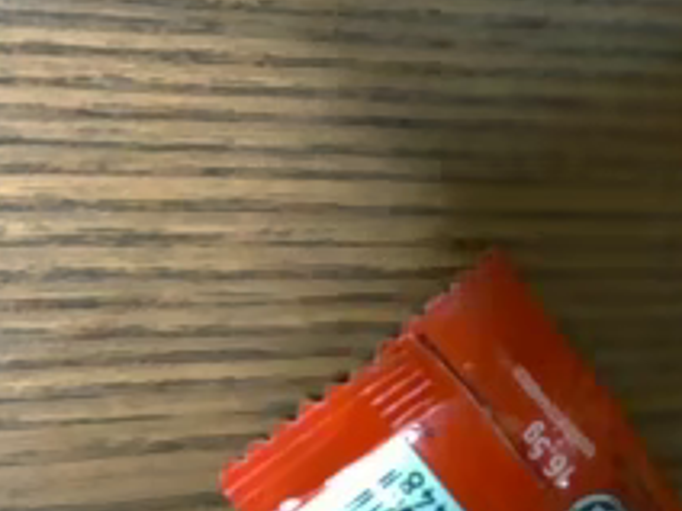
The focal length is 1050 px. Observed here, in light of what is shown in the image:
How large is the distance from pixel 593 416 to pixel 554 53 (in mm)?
34

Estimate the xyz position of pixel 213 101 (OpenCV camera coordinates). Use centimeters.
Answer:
(-1.0, -1.3, 8.7)

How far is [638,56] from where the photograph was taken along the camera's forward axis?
0.314ft

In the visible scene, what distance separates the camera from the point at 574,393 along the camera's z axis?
96 mm

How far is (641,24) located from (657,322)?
0.030 metres

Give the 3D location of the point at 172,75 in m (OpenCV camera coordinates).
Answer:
(-0.013, -0.015, 0.086)

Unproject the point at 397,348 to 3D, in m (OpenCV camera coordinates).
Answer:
(0.005, 0.008, 0.092)

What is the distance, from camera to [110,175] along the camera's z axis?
3.41 inches

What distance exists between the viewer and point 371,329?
9.6 cm

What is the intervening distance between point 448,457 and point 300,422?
14 millimetres

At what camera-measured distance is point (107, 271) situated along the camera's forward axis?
89 mm

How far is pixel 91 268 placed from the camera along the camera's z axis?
0.089 metres

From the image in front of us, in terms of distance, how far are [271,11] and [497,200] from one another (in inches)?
1.06

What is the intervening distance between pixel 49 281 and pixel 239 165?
0.018 metres

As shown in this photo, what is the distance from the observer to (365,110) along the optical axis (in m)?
0.090

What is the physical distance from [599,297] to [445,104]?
0.026 m

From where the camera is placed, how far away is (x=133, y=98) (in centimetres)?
8.5

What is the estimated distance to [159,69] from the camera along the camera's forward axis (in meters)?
0.085
